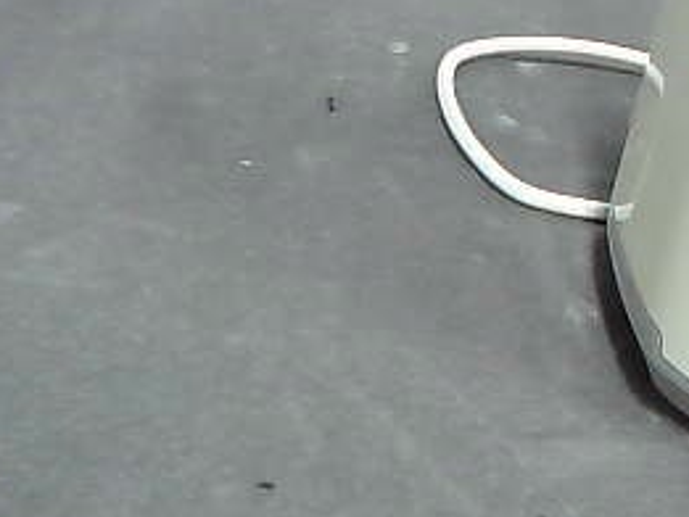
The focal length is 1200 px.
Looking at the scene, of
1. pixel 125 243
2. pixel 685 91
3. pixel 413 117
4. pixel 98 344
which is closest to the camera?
pixel 685 91

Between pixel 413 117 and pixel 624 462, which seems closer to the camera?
pixel 624 462

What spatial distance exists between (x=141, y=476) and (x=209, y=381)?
44 millimetres

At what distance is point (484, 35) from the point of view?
24.93 inches

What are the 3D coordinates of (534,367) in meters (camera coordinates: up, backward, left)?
(-0.035, -0.375, -0.060)

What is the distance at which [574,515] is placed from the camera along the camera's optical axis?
1.039ft

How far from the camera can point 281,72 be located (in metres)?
0.556

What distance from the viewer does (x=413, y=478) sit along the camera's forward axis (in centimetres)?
32.5

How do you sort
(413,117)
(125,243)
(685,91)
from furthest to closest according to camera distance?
1. (413,117)
2. (125,243)
3. (685,91)

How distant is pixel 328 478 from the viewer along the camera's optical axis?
1.060 feet

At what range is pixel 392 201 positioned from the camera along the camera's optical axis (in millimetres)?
462

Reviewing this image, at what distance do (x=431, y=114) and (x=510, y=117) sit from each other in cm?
3.8

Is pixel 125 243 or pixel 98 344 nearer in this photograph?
pixel 98 344

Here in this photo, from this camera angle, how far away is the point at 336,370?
366 mm

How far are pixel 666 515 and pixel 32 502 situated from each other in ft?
0.538

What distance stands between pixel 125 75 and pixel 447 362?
0.227 metres

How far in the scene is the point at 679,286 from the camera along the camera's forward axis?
336mm

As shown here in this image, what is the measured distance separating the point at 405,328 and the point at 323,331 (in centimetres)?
2.6

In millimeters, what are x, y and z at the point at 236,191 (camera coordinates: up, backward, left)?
(24, -455, 39)

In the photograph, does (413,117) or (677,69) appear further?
(413,117)

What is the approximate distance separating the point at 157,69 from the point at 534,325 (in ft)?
0.738

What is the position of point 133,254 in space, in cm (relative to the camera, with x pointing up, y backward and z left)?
(0.1, -40.9, 6.8)

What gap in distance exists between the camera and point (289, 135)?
1.639ft
